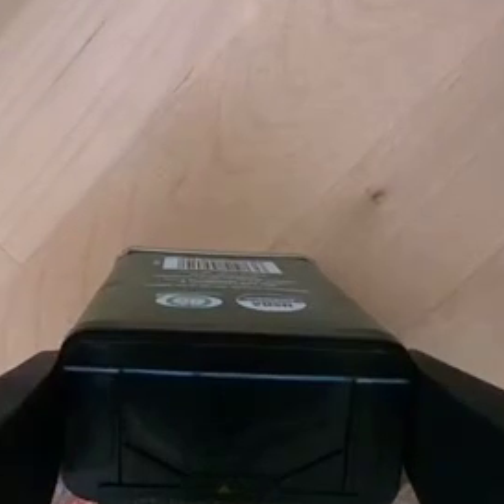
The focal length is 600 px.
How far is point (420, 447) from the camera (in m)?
0.09
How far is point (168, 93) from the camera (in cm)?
16.0
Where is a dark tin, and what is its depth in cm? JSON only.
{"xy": [226, 388], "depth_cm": 9.0}
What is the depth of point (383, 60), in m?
0.16
